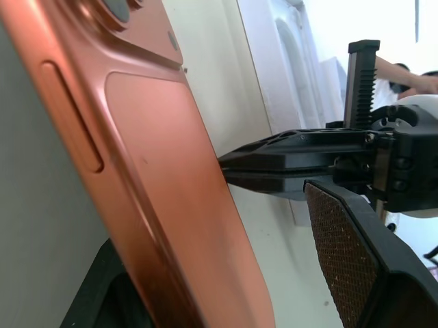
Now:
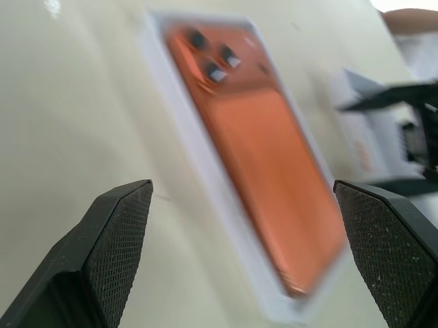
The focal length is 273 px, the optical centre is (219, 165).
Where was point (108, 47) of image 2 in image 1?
out of view
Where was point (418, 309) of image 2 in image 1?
on the gripper
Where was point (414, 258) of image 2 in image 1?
on the gripper
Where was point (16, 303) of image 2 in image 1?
on the gripper
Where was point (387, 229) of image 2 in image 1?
on the gripper
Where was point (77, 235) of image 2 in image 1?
on the gripper
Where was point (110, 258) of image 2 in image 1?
on the gripper
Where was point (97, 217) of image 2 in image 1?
on the gripper
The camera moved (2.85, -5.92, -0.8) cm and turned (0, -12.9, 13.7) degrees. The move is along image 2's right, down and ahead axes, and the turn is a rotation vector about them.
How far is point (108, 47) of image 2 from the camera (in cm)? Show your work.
In image 1: out of view, so can't triangulate
Estimated depth ≈ 14.8 cm
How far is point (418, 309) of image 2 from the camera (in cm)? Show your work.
In image 1: it moves with the camera, so can't triangulate
Estimated depth ≈ 6.1 cm
